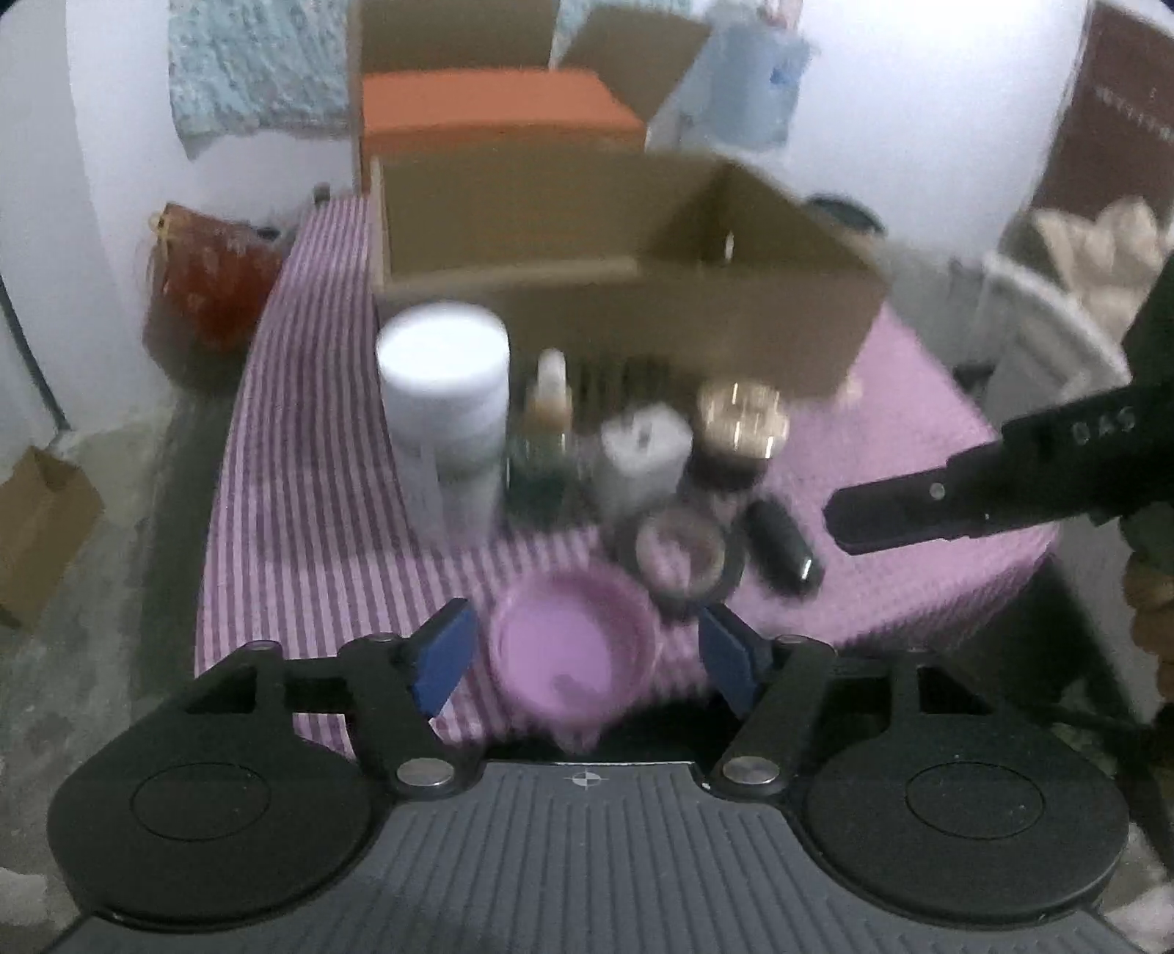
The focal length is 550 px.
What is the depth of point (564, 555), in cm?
26.9
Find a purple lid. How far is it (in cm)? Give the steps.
Location: (573, 661)
Endpoints: (490, 666), (660, 637)
Apparent span = sqrt((660 - 490)^2 + (666 - 637)^2) = 172 px
Actual span ≈ 7.5 cm
Depth = focal length * actual span / apparent span = 550 * 7.5 / 172 = 24.0 cm
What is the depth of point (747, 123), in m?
1.217
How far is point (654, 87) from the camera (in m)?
0.676
